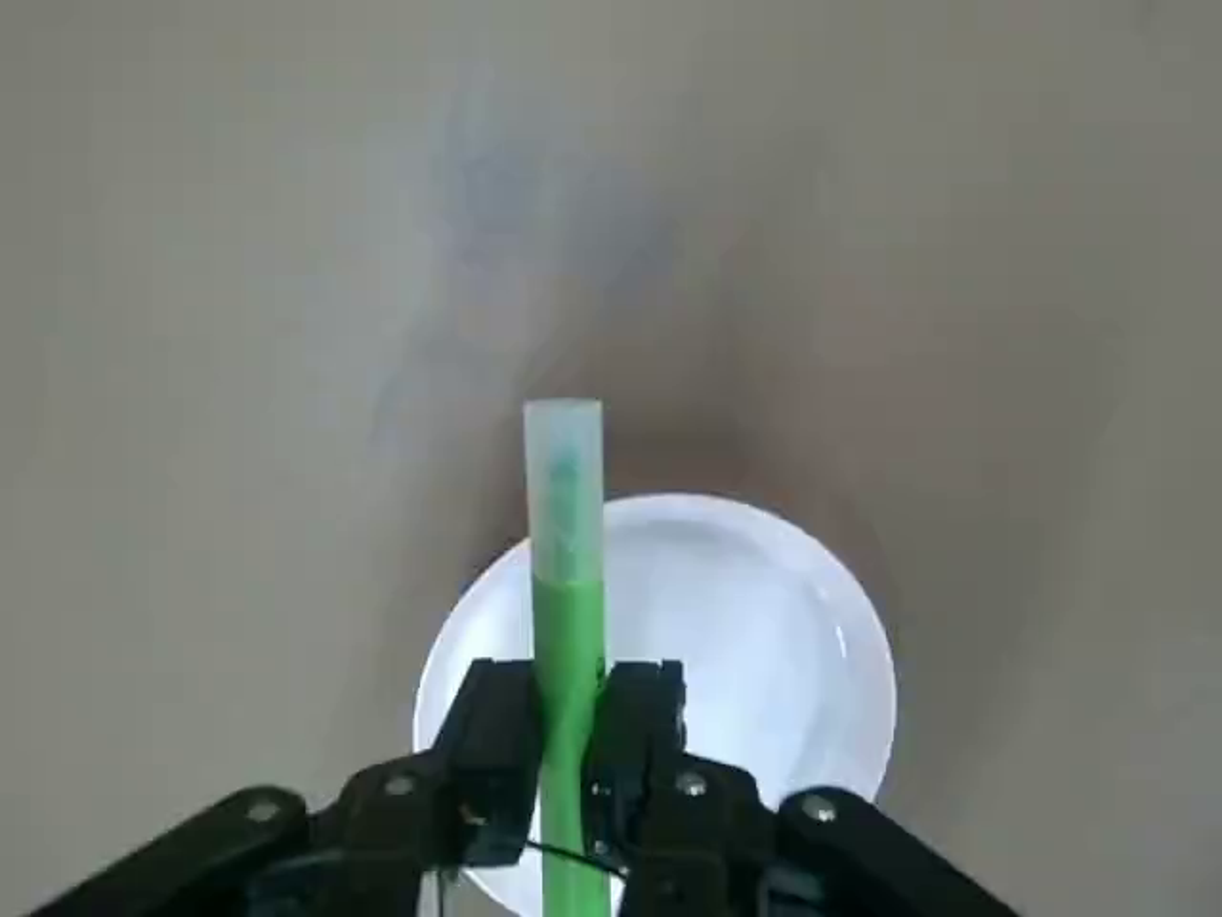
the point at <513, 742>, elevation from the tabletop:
6.5 inches
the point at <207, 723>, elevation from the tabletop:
0.0 inches
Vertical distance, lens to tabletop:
10.7 inches
